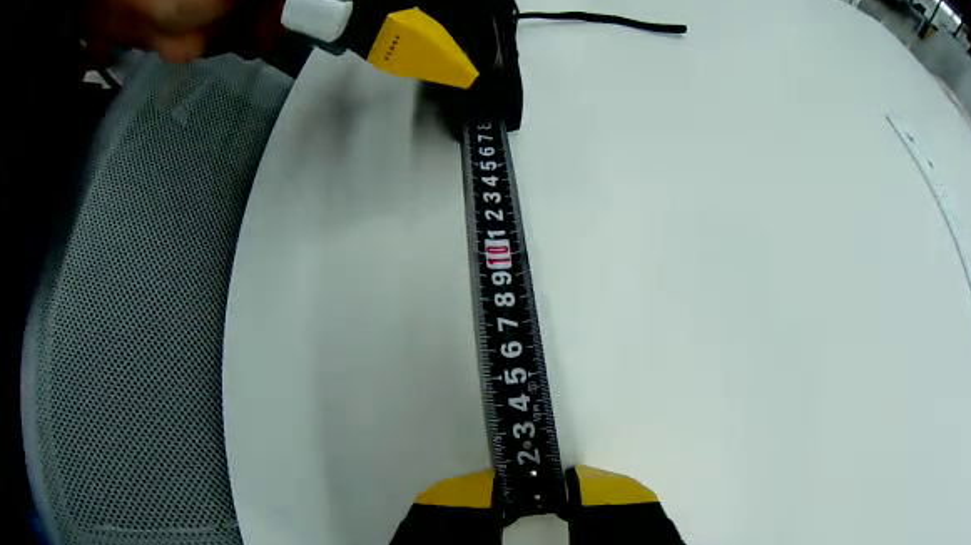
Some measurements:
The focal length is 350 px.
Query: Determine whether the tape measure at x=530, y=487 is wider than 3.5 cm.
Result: no
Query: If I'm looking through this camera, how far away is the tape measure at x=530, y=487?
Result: 11 cm.
